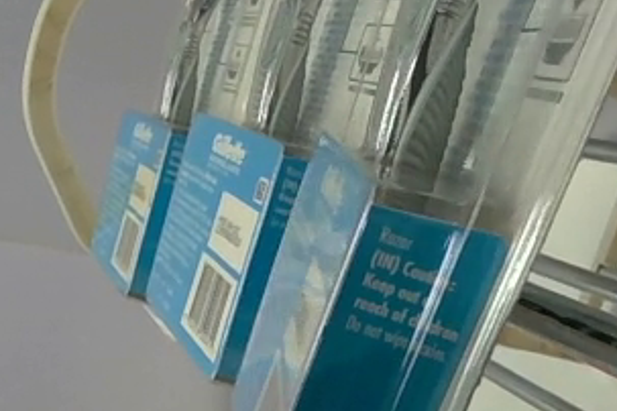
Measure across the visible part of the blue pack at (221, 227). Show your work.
True size ≈ 7.1 cm
Edges: (182, 345), (254, 131)
Size in pixels = √((254 - 182)² + (345 - 131)²) = 226 px
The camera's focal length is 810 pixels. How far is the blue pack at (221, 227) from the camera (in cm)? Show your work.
Depth = focal length × true size / size in pixels = 810 × 7.1 / 226 = 25.4 cm
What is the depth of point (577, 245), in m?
0.610
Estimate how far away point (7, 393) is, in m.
0.946
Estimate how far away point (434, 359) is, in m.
0.127
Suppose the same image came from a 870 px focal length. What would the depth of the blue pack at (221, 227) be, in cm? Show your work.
Depth = focal length × true size / size in pixels = 870 × 7.1 / 226 = 27.3 cm
